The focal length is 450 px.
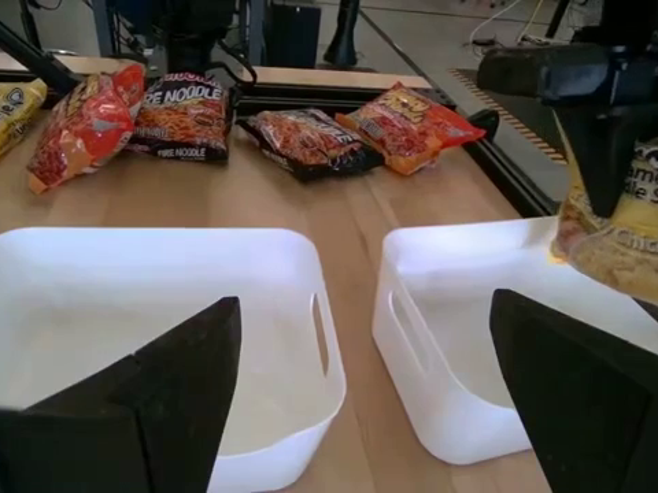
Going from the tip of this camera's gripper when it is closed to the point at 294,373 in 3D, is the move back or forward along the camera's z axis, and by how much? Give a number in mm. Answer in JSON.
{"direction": "forward", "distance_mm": 188}

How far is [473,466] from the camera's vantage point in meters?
0.270

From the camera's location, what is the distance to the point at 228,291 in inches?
12.55

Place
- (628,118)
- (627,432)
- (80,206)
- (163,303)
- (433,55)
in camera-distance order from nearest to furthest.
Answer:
(627,432), (628,118), (163,303), (80,206), (433,55)

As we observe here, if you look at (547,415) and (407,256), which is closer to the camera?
(547,415)

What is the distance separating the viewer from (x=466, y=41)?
3889mm

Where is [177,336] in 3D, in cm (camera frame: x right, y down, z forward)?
(-2.8, 1.7, 8.2)

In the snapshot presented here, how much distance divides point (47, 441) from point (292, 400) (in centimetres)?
25.2

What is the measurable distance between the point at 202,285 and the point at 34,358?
4.45 inches

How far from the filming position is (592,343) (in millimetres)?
77

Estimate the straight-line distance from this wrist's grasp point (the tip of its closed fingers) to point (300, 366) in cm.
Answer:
20.5

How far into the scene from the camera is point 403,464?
0.867 ft

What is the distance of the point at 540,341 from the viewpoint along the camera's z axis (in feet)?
0.277

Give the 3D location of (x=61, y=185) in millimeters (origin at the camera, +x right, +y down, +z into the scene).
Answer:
(-260, -59, 422)

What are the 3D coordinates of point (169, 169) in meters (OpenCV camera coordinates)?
(-0.170, -0.083, 0.469)

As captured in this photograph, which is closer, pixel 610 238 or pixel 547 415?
pixel 547 415

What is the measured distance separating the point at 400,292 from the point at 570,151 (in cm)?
13.2

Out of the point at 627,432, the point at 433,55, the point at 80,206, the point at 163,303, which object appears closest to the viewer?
the point at 627,432

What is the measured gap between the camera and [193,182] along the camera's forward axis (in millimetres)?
456

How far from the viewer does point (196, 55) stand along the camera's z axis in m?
0.548

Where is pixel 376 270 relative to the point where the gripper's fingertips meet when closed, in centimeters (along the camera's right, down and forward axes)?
(3.4, 0.3, 28.4)

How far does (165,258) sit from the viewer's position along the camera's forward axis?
28.9 cm

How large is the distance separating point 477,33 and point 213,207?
429.1cm

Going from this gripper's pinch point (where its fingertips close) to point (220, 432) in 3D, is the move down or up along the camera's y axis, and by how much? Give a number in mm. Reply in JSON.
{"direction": "down", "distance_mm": 21}

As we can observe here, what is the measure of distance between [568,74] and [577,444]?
0.186m

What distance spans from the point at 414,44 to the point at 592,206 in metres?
3.708

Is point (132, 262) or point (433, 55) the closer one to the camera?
point (132, 262)
